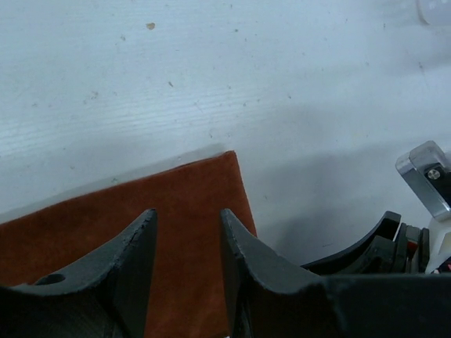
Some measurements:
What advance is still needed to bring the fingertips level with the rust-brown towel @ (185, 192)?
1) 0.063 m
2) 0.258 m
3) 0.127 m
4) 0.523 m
1) 0.063 m
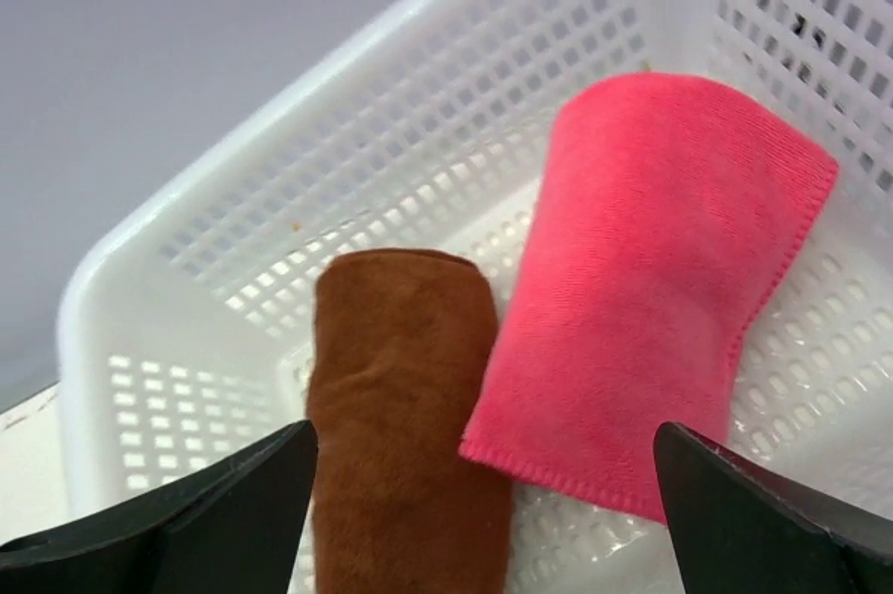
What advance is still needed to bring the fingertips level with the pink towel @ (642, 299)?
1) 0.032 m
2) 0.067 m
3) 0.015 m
2) 0.067 m
